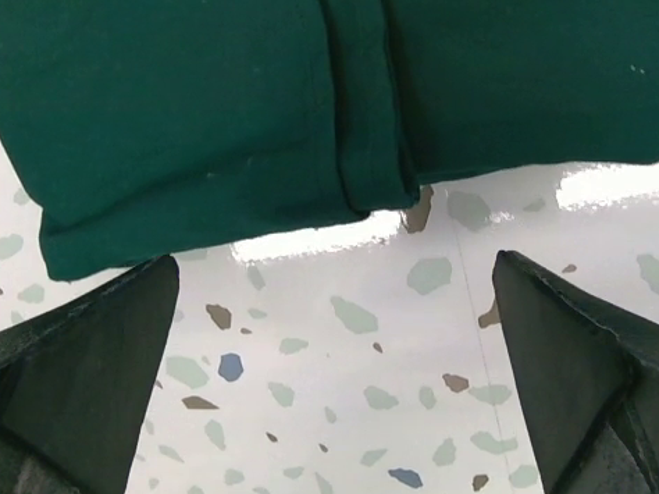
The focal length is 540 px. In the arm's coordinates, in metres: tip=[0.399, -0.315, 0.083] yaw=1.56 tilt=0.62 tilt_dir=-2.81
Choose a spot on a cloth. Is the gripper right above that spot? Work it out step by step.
Cloth: at (225, 38)
Going straight down, the gripper lands at: (358, 228)
Error right in the image ≈ -0.048 m
Error up in the image ≈ 0.057 m
Image right, in the arm's axes = (cos(yaw), sin(yaw)) = (cos(1.56), sin(1.56)) = (0.011, 1.000)
Image up, in the arm's axes = (-sin(yaw), cos(yaw)) = (-1.000, 0.011)
Move = error right · image right + error up · image up = -0.048 · (0.011, 1.000) + 0.057 · (-1.000, 0.011) = (-0.058, -0.047) m
Goal = tip + move = (0.399, -0.315) + (-0.058, -0.047) = (0.341, -0.362) m
Distance to move = √((-0.058)² + (-0.047)²) = 0.075 m
Lined up (within 0.02 m)? 0.075 ≥ 0.02, so no
